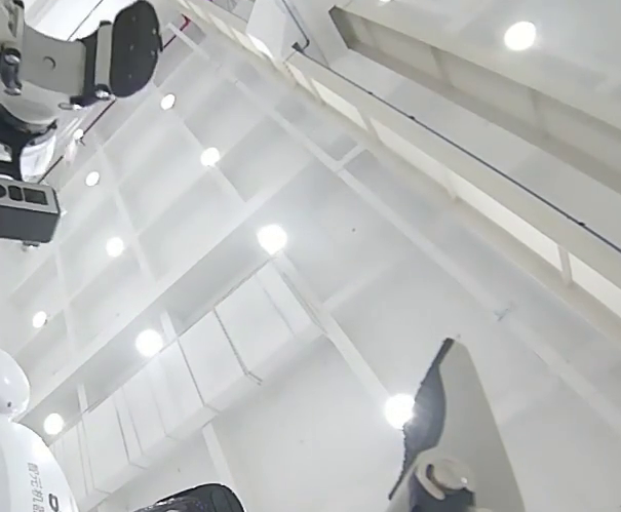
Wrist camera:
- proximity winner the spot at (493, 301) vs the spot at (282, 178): spot at (493, 301)
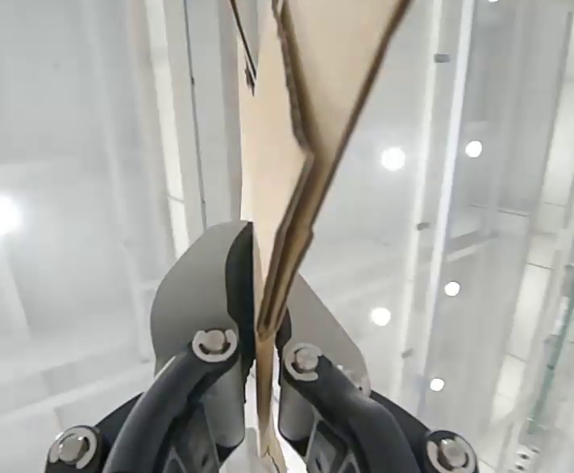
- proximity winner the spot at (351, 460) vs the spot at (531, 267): spot at (351, 460)
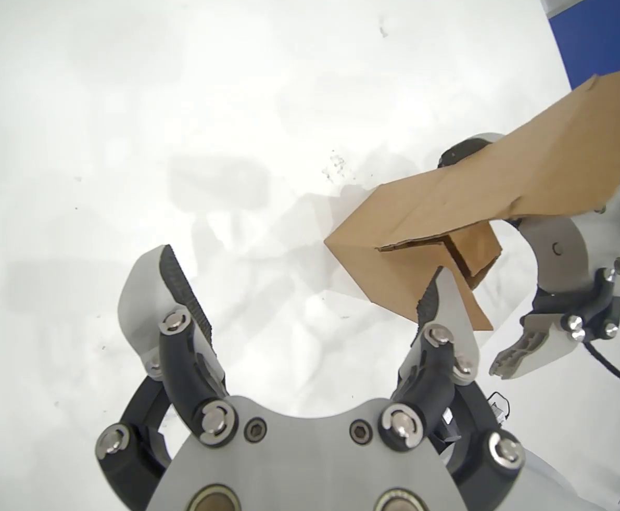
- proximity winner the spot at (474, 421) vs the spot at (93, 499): spot at (474, 421)
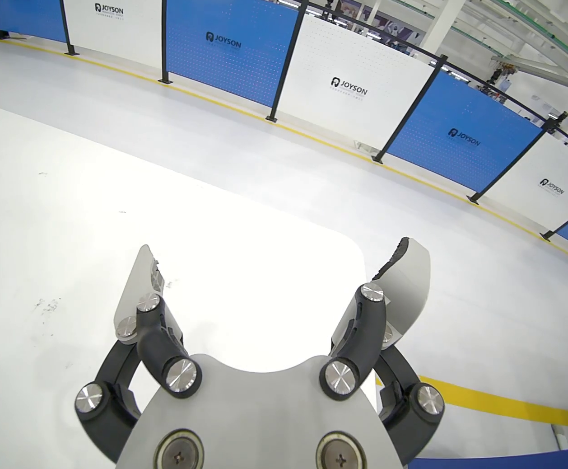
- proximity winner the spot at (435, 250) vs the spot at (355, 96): spot at (435, 250)
